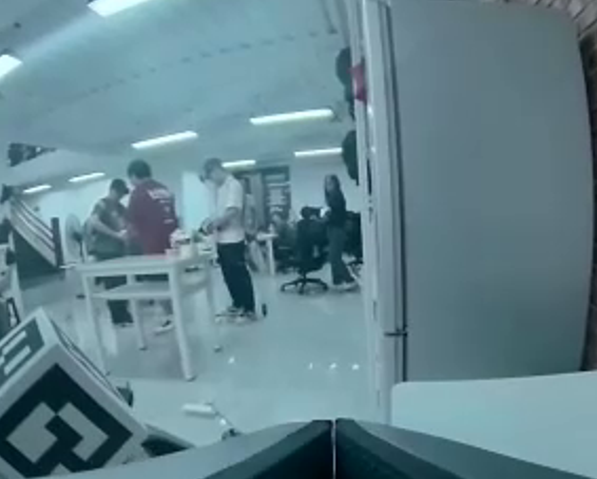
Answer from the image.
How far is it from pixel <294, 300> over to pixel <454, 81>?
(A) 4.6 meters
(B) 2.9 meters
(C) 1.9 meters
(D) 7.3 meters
B
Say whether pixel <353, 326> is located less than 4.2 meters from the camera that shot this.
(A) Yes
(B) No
A
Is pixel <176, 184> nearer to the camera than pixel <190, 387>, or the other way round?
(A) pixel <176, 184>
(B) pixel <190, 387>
B
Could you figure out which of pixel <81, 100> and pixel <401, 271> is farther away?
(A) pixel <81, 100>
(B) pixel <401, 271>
A
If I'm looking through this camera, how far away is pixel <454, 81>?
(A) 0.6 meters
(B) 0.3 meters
A
